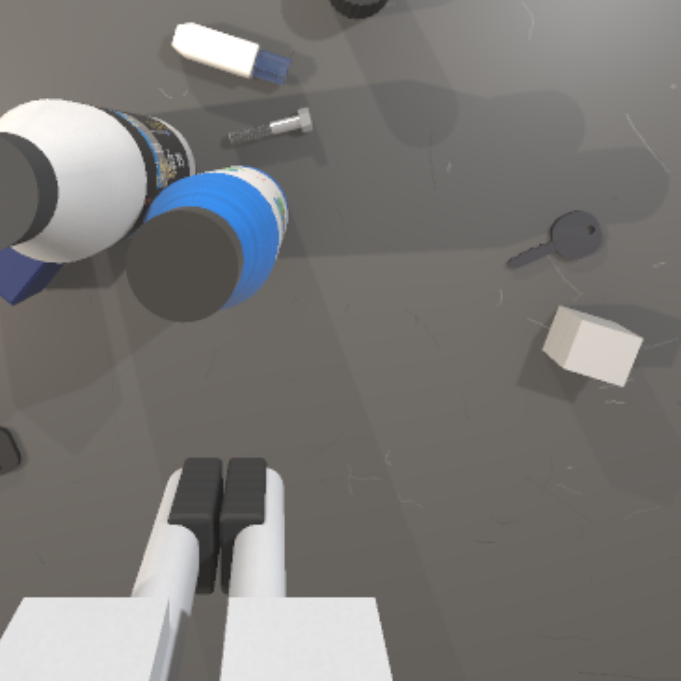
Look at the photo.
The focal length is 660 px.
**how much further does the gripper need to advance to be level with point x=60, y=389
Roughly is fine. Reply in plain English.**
Moving straight along its axis, the tool tip reaches the level of point x=60, y=389 after 20 centimeters.

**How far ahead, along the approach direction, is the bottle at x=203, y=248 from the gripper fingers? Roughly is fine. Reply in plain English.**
The bottle at x=203, y=248 lies ahead of the gripper tips, along the gripper axis, by 6 centimeters.

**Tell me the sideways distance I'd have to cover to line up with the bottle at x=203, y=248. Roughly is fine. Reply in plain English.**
To be in line with the bottle at x=203, y=248, the fingertips should slide 1 centimeter to the left.

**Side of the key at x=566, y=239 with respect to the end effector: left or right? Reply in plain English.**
Measured against the claw, the key at x=566, y=239 lies right.

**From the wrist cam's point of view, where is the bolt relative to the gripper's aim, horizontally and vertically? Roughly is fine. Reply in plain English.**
Aiming the tool tip at the bolt without moving forward requires 1 centimeter to the right and 7 centimeters up.

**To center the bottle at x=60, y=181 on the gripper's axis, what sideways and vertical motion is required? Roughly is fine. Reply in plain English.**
To face the bottle at x=60, y=181 head-on, the hand should translate 5 centimeters to the left and 5 centimeters up.

